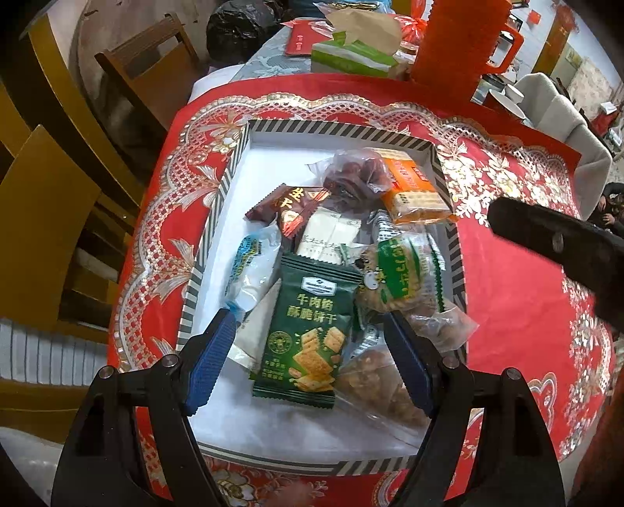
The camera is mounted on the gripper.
Question: What distance separates the green cracker pack at (308, 332) from the camera in mm?
Answer: Roughly 142 millimetres.

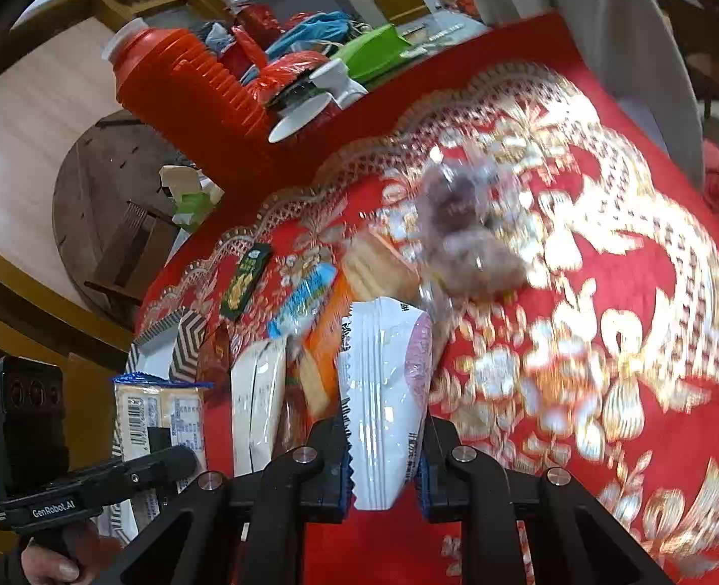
Question: What distance separates the red ribbed jug at (188, 94) from the camera in mm?
Answer: Roughly 261 millimetres.

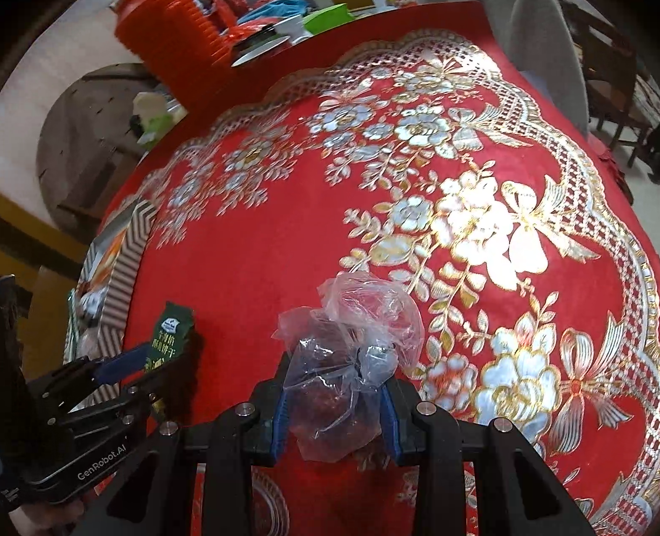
Question: What distance separates the spot at pixel (461, 333) from the camera in mm?
Answer: Roughly 117 millimetres.

